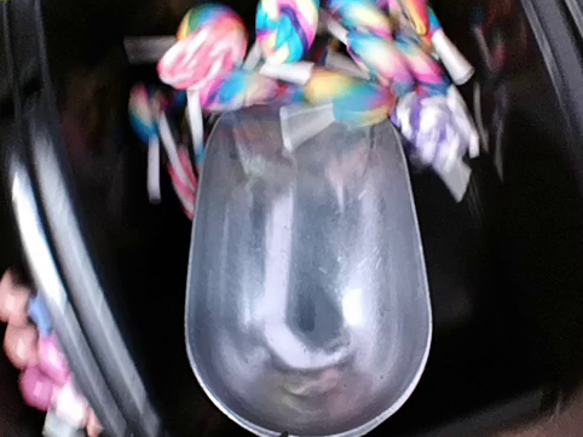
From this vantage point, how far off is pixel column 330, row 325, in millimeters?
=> 106 mm
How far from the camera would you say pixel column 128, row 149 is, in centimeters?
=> 11.4 cm
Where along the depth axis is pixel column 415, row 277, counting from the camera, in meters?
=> 0.097 m
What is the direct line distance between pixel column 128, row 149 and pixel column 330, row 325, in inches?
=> 3.0 in
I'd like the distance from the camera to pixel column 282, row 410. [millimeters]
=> 89 mm
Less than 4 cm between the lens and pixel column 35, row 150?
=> no
